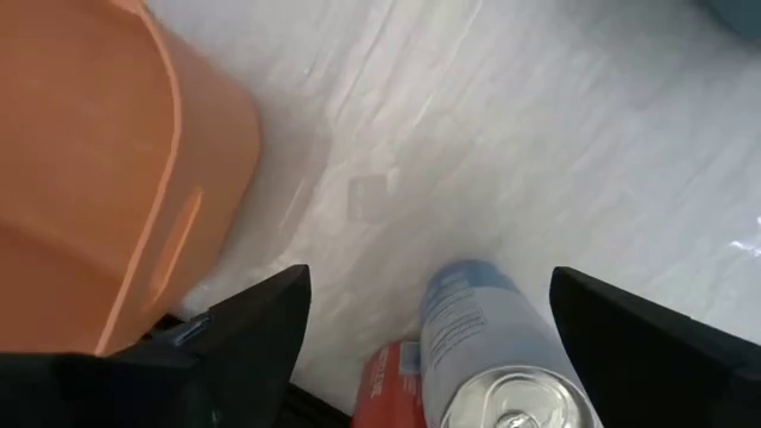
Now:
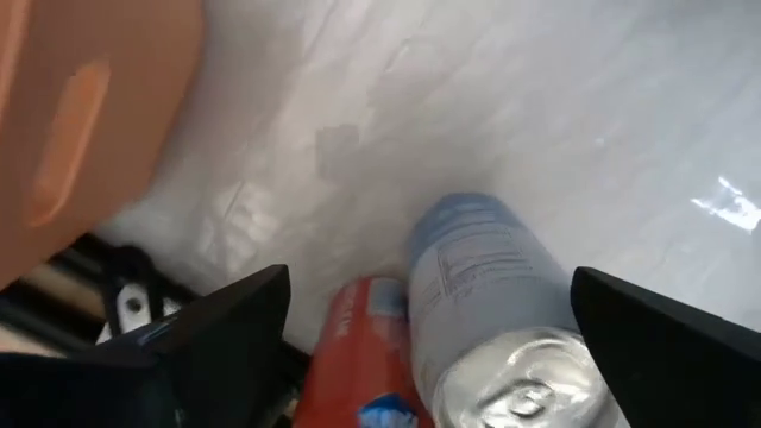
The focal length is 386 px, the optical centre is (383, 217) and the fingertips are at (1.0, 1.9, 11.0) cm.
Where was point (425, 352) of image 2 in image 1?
[432, 397]
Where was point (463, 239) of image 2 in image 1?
[461, 296]
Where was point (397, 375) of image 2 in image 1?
[422, 425]
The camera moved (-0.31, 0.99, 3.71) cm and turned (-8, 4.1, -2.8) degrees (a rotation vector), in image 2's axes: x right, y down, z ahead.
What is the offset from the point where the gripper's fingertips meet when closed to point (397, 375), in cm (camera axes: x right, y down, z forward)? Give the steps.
Match in image 1: (422, 425)
Lens distortion: small, but the point shifts too little to triangulate reliably
Depth ~ 14.6 cm
Right of the camera = (x - centre x) * depth / focal length = (397 - 383) * 14.6 / 386 = 0.5 cm
Down from the camera = (y - centre y) * depth / focal length = (375 - 217) * 14.6 / 386 = 6.0 cm
Offset = (right, down, depth) - fingertips = (0.5, 6.0, 14.6) - (1.0, 1.9, 11.0) = (-0.5, 4.1, 3.6) cm
Between the fingers? no
